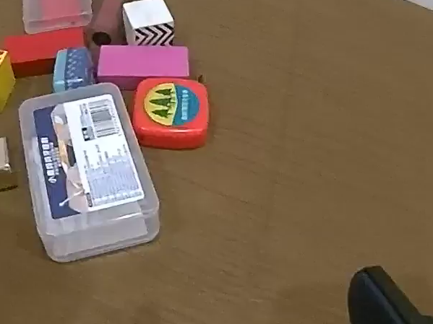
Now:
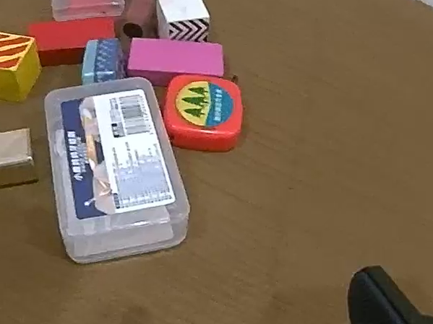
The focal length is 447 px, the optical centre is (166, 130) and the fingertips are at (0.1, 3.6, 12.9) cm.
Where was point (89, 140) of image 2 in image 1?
[61, 144]
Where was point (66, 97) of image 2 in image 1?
[39, 105]
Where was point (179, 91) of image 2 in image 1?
[146, 94]
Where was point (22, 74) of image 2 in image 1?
out of view
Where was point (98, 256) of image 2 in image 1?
[78, 254]
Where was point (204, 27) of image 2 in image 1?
[169, 31]
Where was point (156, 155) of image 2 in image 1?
[125, 155]
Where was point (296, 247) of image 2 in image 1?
[276, 238]
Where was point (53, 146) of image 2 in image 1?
[28, 152]
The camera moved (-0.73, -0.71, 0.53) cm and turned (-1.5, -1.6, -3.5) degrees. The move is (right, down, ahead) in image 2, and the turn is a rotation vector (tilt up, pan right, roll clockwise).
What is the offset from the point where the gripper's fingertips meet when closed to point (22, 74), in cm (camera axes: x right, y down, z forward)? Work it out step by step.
Same point in image 1: out of view, so can't triangulate
Estimated depth ≈ 26.1 cm
Right of the camera ≈ -8.8 cm
Down from the camera ≈ -3.4 cm
From the fingertips = (right, down, depth) - fingertips = (-8.8, -3.4, 26.1) - (0.1, 3.6, 12.9) = (-8.9, -7.0, 13.2) cm
Is that point where the fingertips would close? no
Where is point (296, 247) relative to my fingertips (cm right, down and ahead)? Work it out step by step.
Same point in image 1: (276, 238)
Lens distortion: too large to triangulate
Estimated depth ≈ 22.3 cm
Right of the camera ≈ 6.9 cm
Down from the camera ≈ 6.2 cm
From the fingertips = (right, down, depth) - fingertips = (6.9, 6.2, 22.3) - (0.1, 3.6, 12.9) = (6.8, 2.6, 9.4) cm
Is that point where the fingertips would close? no
